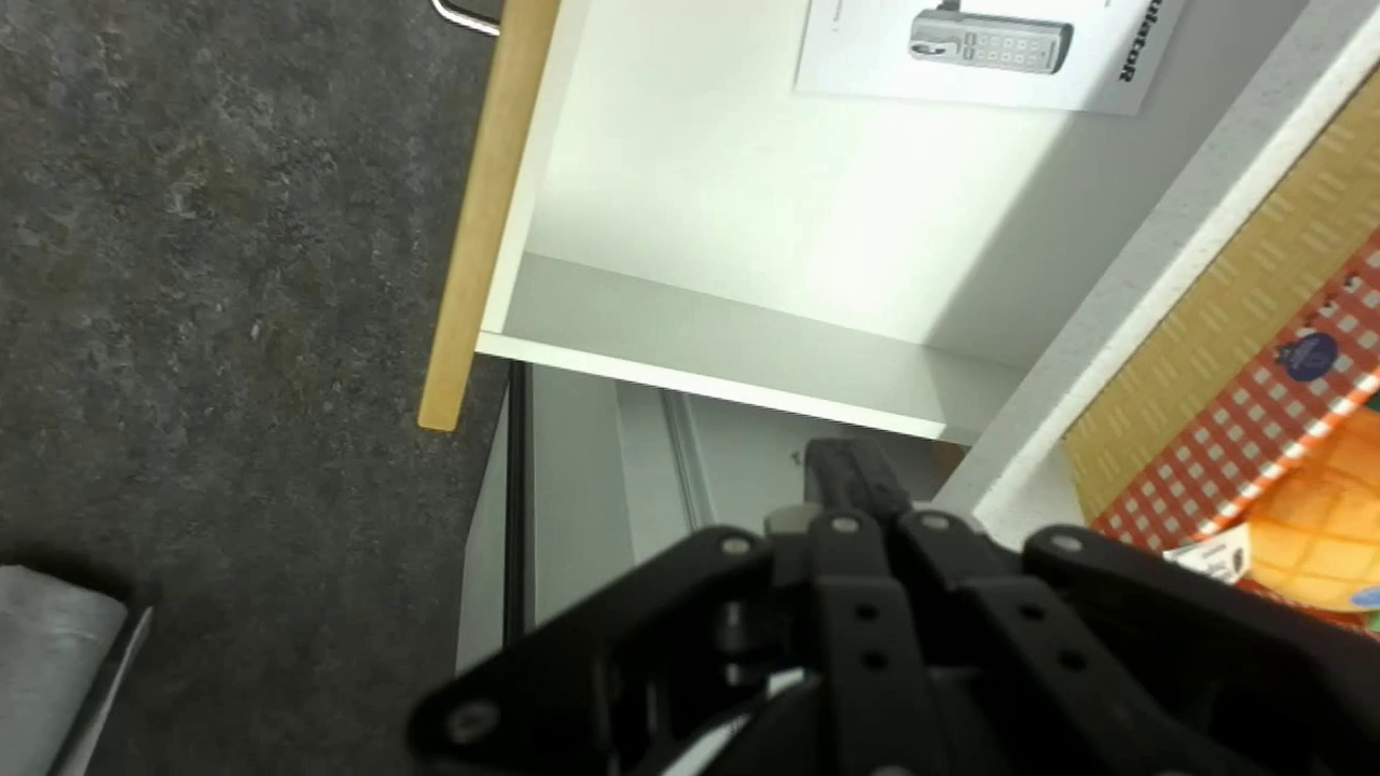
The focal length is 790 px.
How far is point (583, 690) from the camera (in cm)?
9.1
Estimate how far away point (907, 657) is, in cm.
9.0
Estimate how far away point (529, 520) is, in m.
0.838
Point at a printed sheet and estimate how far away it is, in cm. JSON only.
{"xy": [883, 78], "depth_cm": 43.3}
